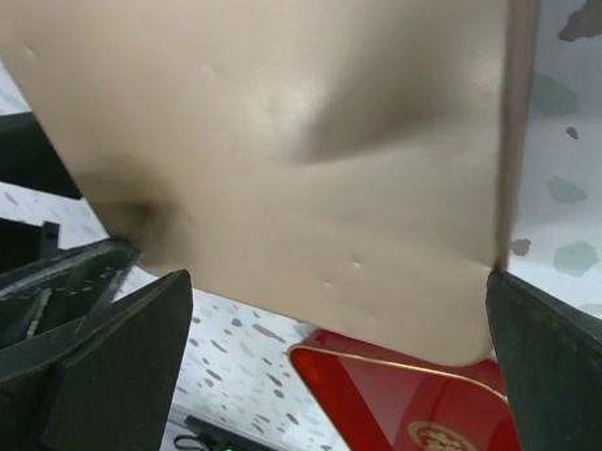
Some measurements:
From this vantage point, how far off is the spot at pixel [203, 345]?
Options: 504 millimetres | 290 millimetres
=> 504 millimetres
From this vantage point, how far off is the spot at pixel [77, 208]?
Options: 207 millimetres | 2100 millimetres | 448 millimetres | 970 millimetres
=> 448 millimetres
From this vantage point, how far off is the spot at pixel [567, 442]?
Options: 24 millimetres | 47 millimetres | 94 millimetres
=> 94 millimetres
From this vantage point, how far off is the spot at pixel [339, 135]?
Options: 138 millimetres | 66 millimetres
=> 138 millimetres
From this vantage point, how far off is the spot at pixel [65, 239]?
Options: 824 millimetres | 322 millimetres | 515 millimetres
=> 515 millimetres
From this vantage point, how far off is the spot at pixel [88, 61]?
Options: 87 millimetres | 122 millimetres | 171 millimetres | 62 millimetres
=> 171 millimetres
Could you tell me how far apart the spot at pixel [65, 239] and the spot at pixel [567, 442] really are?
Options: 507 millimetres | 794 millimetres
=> 507 millimetres
